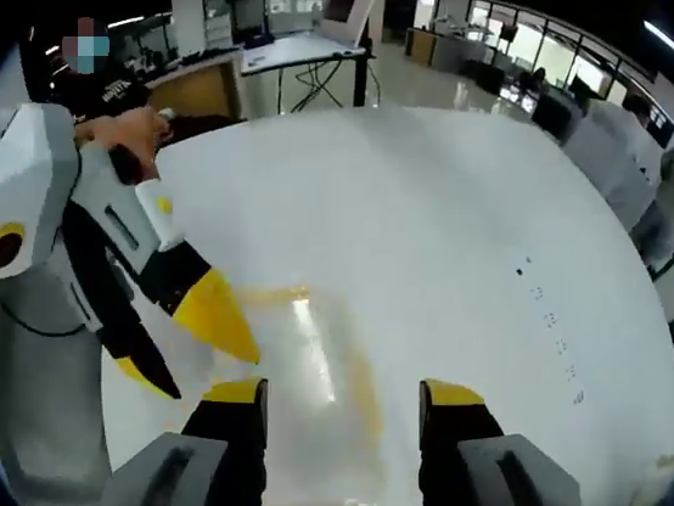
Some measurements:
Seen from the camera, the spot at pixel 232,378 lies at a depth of 8.6 inches.
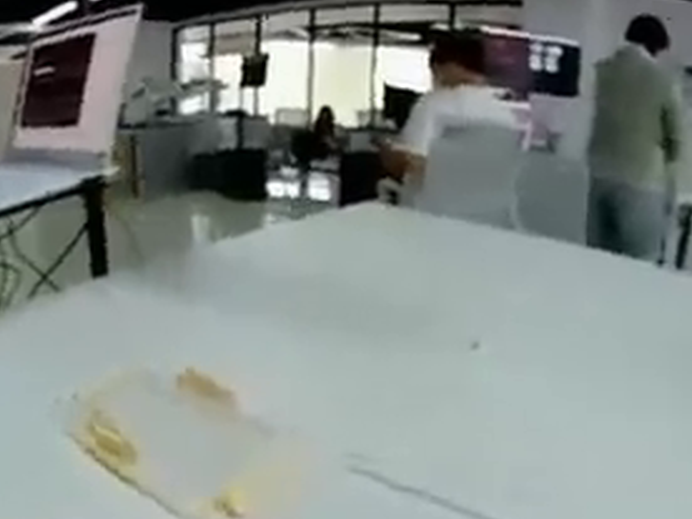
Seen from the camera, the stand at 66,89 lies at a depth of 29.6 inches.
